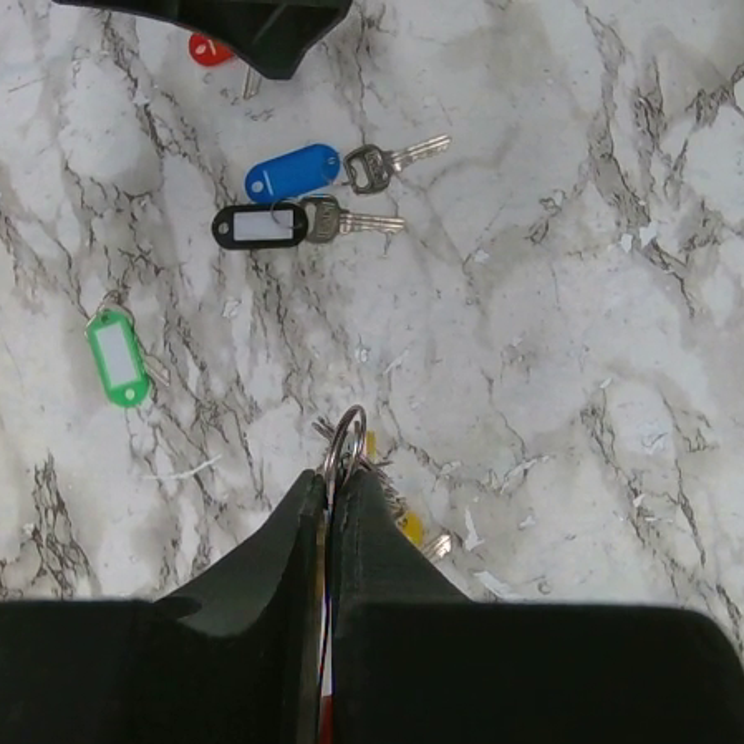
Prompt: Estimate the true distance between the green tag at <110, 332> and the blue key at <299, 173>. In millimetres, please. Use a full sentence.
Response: The actual distance between the green tag at <110, 332> and the blue key at <299, 173> is close to 122mm.

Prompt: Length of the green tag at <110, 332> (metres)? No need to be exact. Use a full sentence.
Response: The length of the green tag at <110, 332> is about 0.05m.

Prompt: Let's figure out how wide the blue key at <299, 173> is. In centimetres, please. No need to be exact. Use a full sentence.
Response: Side to side, the width of the blue key at <299, 173> is about 2cm.

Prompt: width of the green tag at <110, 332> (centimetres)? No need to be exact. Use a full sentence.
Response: To fit around the green tag at <110, 332>, the fingers should spread 2cm.

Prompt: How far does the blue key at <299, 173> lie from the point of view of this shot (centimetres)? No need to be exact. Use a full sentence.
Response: From where the picture was taken, the blue key at <299, 173> is about 32cm away.

